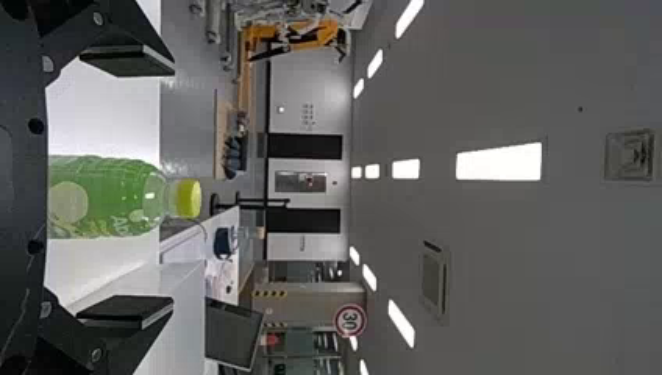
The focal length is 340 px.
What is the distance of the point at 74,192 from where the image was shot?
0.765ft
